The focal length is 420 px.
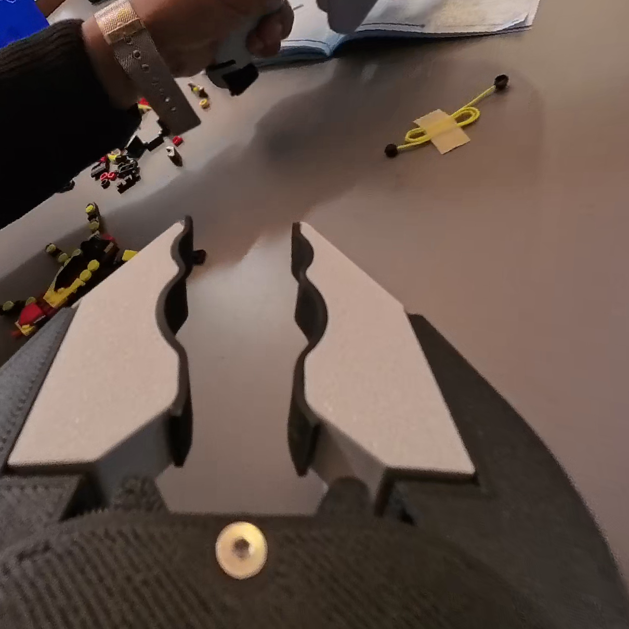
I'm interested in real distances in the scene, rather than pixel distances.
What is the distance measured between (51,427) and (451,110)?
0.837 feet

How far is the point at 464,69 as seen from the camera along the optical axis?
0.256m

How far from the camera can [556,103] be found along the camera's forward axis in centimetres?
22.4

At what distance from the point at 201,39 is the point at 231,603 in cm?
27.7

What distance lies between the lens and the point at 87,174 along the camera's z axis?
34.6cm

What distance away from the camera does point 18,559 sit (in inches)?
1.89

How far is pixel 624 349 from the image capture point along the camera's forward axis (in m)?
0.169

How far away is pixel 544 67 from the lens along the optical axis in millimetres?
237

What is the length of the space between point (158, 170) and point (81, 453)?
29.8 centimetres

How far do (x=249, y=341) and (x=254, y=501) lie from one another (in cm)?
7.1

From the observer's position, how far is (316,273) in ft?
0.350

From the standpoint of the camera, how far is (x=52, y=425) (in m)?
0.065

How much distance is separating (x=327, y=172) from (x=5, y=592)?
0.241m

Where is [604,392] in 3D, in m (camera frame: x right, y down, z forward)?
(0.095, 0.024, 0.165)

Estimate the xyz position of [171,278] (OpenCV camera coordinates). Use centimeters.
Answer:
(-3.6, -0.9, 9.8)

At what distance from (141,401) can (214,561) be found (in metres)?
0.029

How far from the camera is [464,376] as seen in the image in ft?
0.281

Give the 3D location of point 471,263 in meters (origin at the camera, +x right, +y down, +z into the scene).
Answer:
(0.067, -0.025, 0.199)
